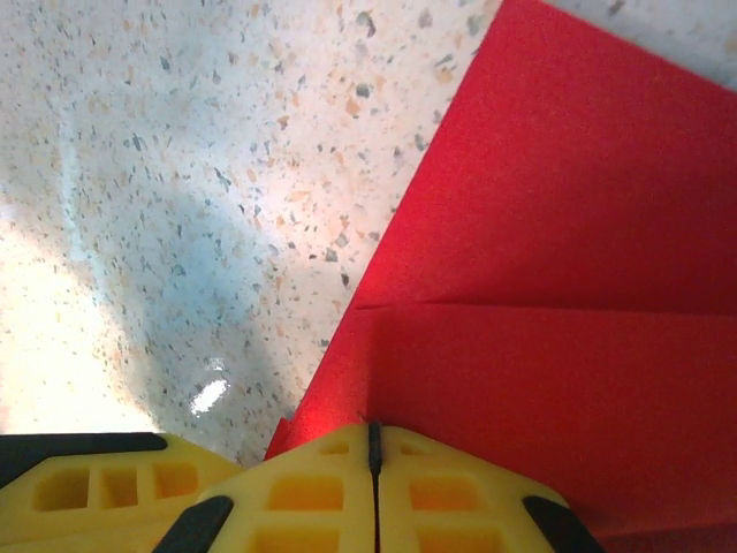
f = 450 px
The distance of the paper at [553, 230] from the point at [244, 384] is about 4 in.
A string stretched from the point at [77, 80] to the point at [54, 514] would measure 5 in.
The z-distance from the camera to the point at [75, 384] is 8 in.
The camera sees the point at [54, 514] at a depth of 4 in.
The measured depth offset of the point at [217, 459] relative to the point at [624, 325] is 2 in.
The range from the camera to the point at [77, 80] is 6 in.
